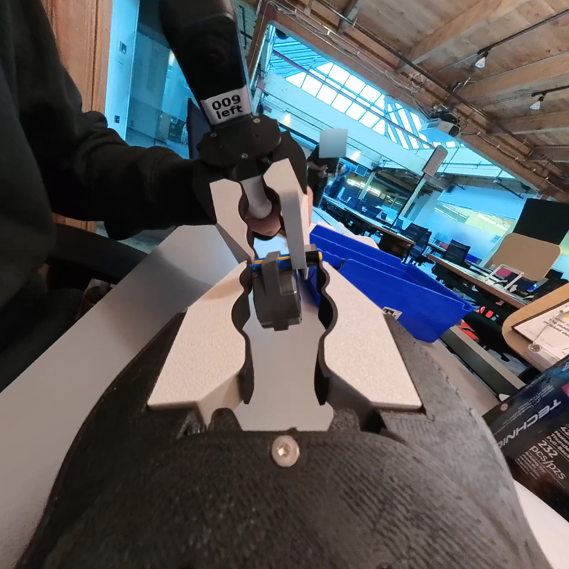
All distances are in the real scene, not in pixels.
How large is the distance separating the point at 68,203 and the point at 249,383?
1.289ft

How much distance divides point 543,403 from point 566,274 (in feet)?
18.554

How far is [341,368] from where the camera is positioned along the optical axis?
71mm

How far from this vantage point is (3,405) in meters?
0.138

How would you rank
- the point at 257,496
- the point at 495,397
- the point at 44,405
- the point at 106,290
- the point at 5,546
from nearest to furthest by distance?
1. the point at 257,496
2. the point at 5,546
3. the point at 44,405
4. the point at 106,290
5. the point at 495,397

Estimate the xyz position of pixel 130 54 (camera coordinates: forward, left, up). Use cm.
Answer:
(375.6, 242.2, 362.0)

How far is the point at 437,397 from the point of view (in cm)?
6.4

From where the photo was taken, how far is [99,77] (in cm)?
60.8

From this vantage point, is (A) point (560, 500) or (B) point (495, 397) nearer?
(A) point (560, 500)

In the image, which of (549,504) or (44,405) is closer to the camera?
(44,405)

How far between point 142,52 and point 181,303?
228.72 inches

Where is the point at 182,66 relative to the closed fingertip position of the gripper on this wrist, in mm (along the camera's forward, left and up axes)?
(3, 67, 128)

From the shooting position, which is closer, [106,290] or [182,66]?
[182,66]

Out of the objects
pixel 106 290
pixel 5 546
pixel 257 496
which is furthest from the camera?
pixel 106 290

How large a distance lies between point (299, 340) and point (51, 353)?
23.4 centimetres

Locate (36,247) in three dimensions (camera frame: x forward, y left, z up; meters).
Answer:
(0.206, 0.214, 0.032)

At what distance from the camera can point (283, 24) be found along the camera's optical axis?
3.931m

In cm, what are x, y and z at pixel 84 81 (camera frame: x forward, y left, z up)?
(56.6, 47.6, 48.1)

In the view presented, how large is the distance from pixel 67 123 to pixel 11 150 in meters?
0.130

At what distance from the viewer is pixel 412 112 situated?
15.677 ft

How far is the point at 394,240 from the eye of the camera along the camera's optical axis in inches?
143.19

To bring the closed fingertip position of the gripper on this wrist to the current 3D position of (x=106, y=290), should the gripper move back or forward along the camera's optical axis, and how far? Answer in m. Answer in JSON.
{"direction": "forward", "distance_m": 0.213}

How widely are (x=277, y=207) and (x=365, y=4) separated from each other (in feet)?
17.933

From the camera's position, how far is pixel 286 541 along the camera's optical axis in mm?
39

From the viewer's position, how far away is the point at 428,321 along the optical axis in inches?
17.55

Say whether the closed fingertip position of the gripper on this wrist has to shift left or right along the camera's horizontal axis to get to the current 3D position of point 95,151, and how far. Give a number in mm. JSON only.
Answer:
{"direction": "left", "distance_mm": 233}

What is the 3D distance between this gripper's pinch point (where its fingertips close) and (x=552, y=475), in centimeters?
30.8
